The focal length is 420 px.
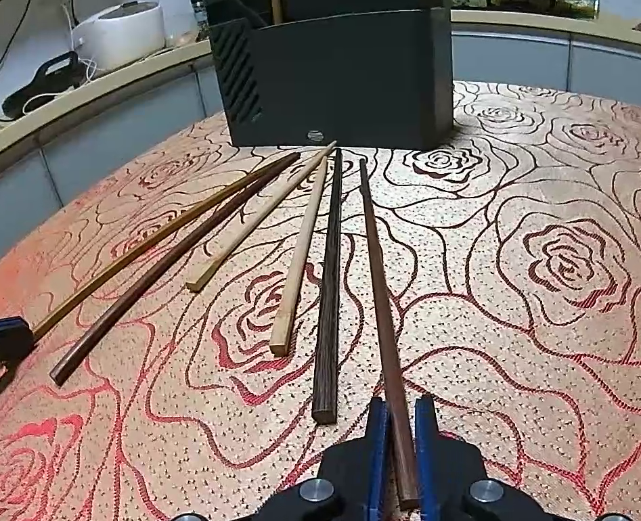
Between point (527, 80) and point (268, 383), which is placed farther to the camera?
point (527, 80)

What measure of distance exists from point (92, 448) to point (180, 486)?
1.91 inches

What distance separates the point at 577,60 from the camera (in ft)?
2.73

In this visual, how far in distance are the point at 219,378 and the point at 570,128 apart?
37.4 centimetres

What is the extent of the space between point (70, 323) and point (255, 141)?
0.25 metres

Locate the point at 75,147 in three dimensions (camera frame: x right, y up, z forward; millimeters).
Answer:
(-499, 236, 710)

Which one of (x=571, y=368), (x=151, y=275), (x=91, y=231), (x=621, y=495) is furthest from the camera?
(x=91, y=231)

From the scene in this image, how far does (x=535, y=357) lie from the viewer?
0.438 ft

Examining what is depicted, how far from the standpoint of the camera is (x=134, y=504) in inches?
4.48

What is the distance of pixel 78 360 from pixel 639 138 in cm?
48.3

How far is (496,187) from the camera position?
0.25m

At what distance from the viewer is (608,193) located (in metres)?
0.23

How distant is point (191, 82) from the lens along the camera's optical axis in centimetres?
92.7

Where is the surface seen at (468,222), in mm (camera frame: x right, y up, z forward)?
(79, 22, 216)

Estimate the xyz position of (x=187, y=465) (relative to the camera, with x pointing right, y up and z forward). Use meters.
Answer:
(-0.048, -0.067, 0.125)

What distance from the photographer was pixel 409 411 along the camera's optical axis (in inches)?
4.96

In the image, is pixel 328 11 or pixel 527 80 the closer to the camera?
pixel 328 11

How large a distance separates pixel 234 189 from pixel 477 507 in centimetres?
27.5

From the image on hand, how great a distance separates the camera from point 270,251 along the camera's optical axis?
0.737 feet

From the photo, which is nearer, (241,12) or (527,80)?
(241,12)

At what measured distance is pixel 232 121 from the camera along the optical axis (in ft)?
1.30

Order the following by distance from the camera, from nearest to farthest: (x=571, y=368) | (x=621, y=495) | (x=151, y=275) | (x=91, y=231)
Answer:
(x=621, y=495), (x=571, y=368), (x=151, y=275), (x=91, y=231)

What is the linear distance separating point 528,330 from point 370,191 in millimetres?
149
